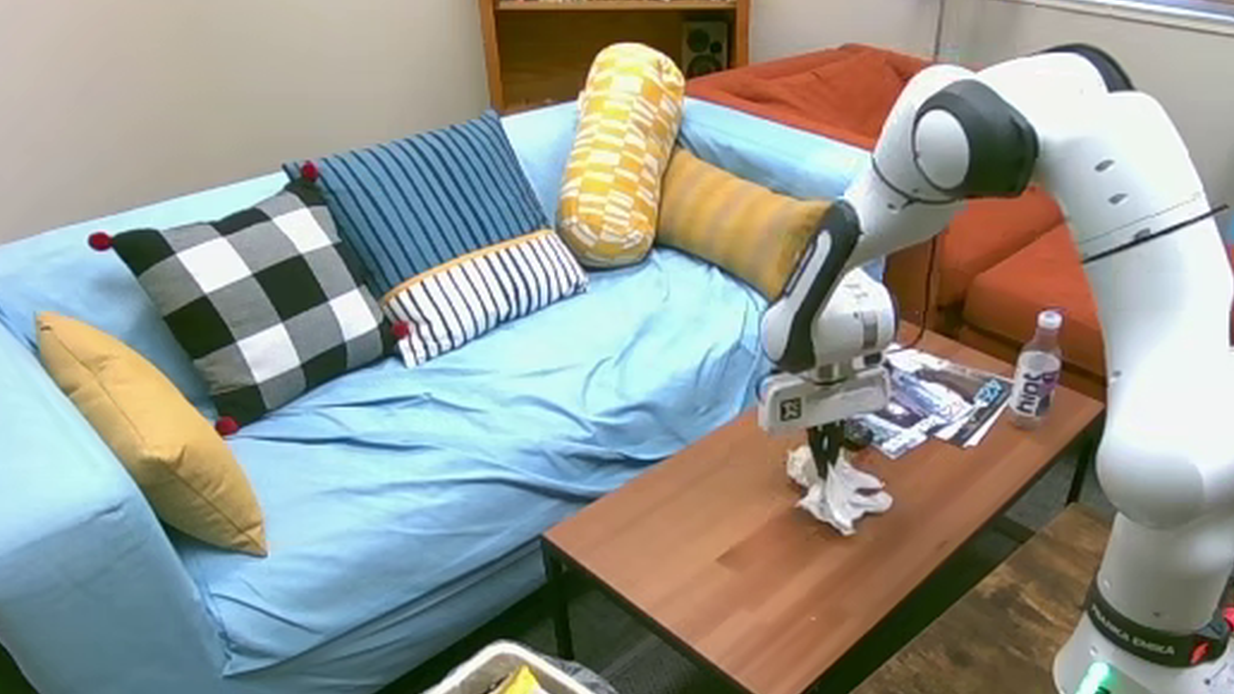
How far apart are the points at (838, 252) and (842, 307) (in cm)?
13.3
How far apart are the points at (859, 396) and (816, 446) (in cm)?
9.6
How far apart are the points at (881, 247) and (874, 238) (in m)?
0.015
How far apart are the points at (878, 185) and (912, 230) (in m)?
0.060
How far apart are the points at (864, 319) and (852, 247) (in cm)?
15.9
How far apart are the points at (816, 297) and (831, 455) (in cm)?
35.5
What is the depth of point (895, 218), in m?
1.011
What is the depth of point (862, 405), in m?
1.368
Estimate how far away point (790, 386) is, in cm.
131.0
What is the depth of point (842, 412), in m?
1.359
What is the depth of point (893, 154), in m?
0.977
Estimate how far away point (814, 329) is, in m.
1.130
